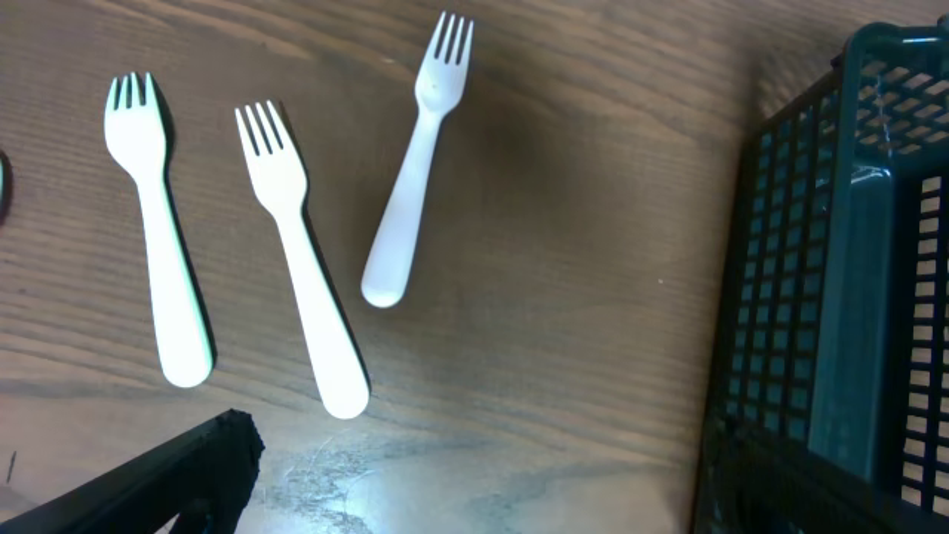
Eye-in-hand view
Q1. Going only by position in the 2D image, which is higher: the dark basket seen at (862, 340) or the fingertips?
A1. The dark basket seen at (862, 340) is higher in the 2D image.

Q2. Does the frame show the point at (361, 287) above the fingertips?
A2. Yes.

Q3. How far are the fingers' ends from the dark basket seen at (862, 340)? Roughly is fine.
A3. 290 mm, roughly.

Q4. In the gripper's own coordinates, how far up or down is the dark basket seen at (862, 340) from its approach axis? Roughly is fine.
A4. It's 88 mm down.

